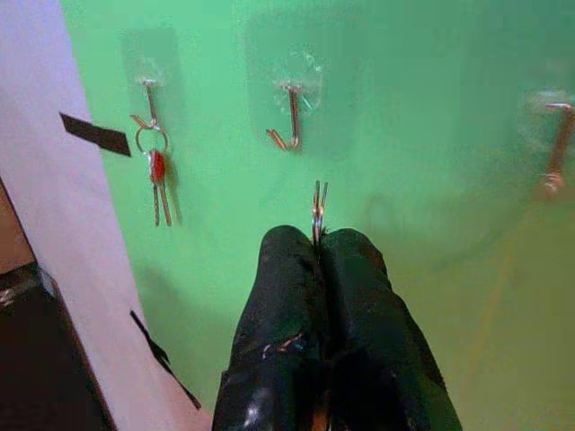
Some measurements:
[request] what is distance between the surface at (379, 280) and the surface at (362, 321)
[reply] 0.013 meters or so.
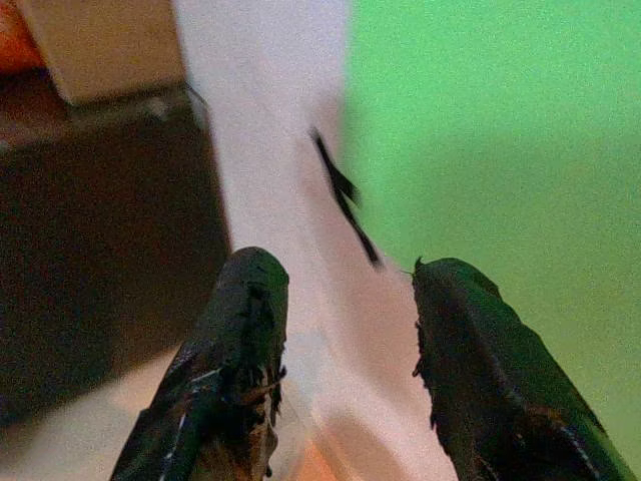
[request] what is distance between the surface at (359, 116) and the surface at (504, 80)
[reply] 0.117 meters or so.
